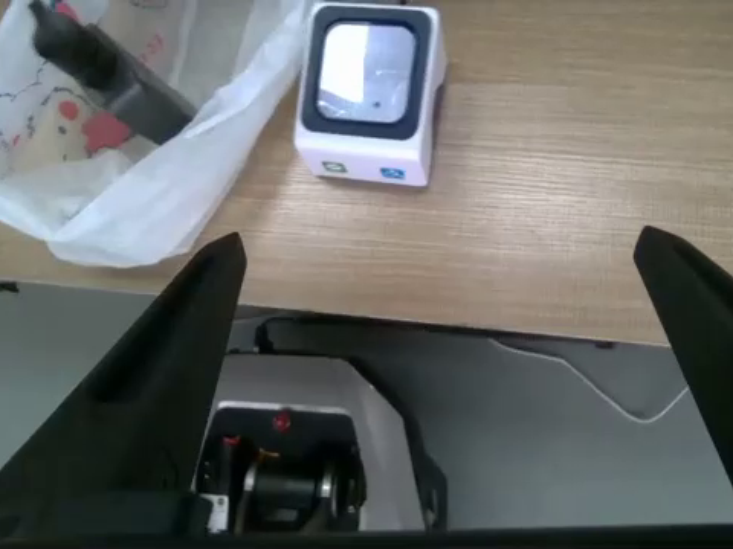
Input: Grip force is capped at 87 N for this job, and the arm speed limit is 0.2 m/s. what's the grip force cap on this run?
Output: 87 N
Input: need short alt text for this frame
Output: Gripper over wooden table with white device and bag
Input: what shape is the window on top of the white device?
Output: It's a square with rounded corners.
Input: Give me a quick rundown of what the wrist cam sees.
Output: A wooden tabletop holds a white boxy device with a dark-framed window, next to an open white plastic bag with a dark object in it. Black gripper fingers come in from both sides. Below the table edge there's a grey machine housing with exposed parts and a thin white cable on a grey surface.
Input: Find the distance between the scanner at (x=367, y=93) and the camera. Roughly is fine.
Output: 13 in
